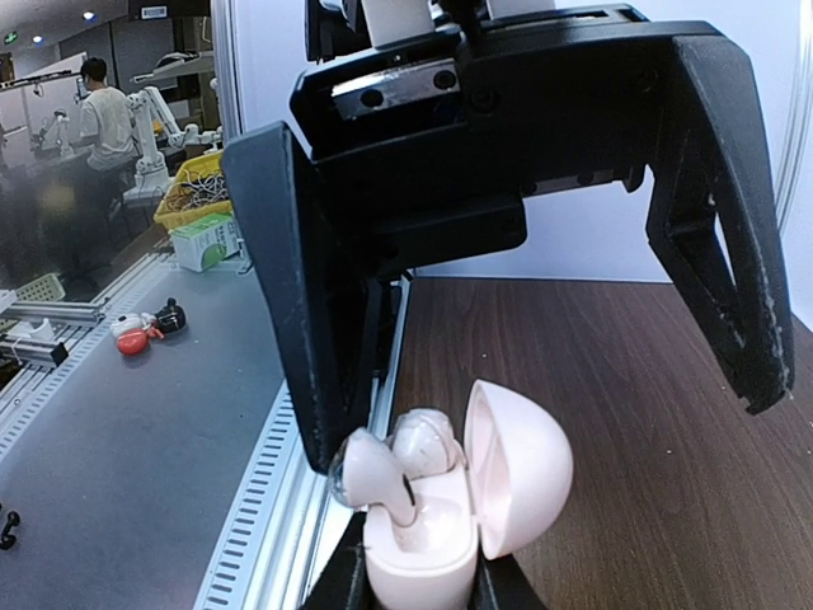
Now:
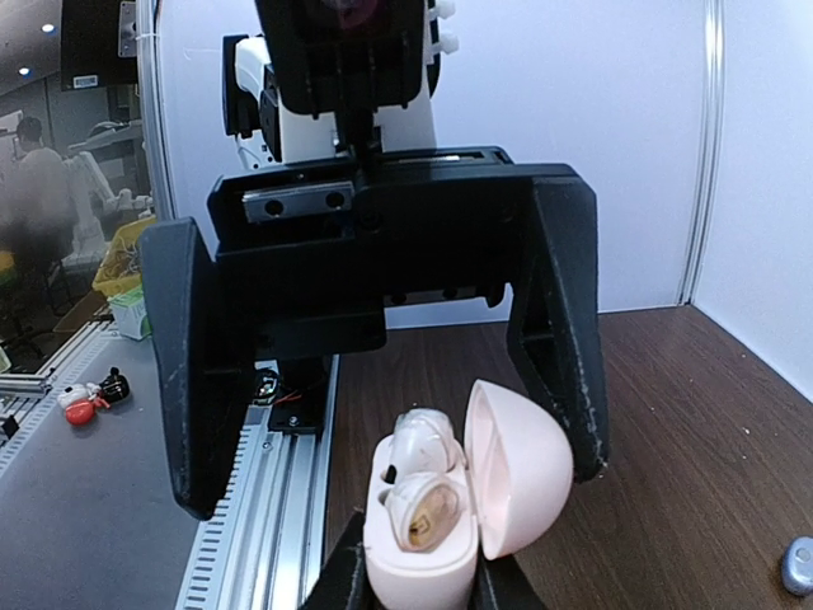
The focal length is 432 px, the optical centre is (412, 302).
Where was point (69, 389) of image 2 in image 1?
[122, 318]
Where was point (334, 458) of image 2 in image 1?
[397, 404]
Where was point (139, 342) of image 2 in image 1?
[199, 274]
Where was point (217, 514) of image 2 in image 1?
[267, 454]
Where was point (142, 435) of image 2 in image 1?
[196, 367]
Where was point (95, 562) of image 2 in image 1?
[135, 495]
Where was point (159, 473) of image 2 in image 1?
[210, 407]
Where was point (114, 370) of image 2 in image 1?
[171, 301]
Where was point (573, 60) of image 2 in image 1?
[666, 18]
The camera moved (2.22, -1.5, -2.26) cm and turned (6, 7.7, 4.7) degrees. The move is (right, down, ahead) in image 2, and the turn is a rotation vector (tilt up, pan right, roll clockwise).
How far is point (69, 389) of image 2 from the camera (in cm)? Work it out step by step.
In image 1: (122, 318)
Lens distortion: too large to triangulate
Estimated depth ≈ 50.4 cm
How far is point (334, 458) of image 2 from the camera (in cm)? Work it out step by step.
In image 1: (397, 404)
Lens distortion: too large to triangulate
Estimated depth ≈ 45.3 cm
